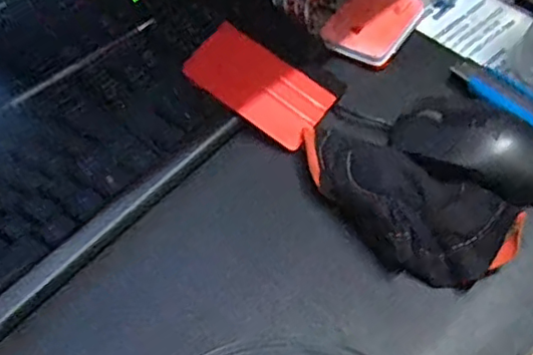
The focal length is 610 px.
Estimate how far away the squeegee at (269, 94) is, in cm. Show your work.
Edge pixels: (200, 45), (314, 127)
Real span ≈ 10.0 cm
Span in pixels = √((314 - 200)² + (127 - 45)²) = 140 px
Distance = focal length · real span / span in pixels = 610 · 10.0 / 140 = 43.6 cm
